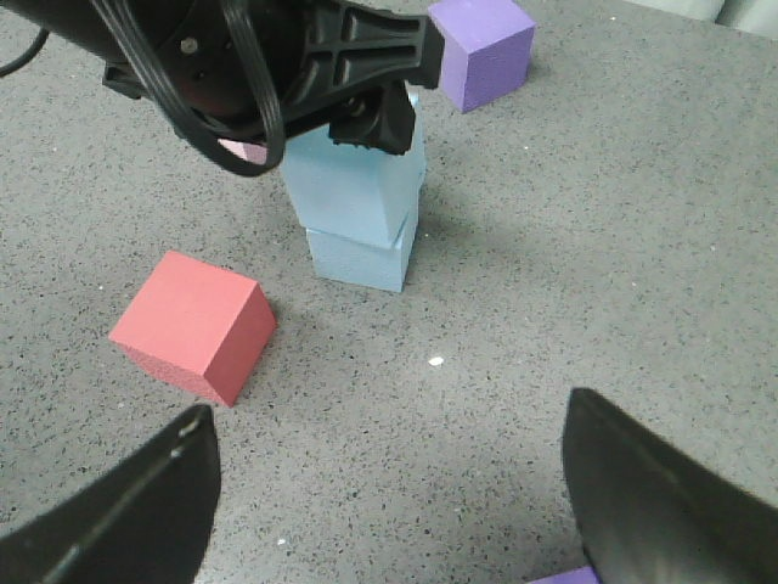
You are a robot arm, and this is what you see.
**Question:** Listing them right to left as the camera sees them, which should I name first, the purple cube seen at column 488, row 33 or the red cube seen at column 198, row 325?
**Answer:** the purple cube

**Question:** To tow the red cube seen at column 198, row 325 further from the centre of the photo, which side of it should the rope be tied to, left or right?
**Answer:** left

**Question:** Scanning the photo from top to bottom, do you reach the purple cube seen at column 488, row 33 after the red cube seen at column 198, row 325?
**Answer:** no

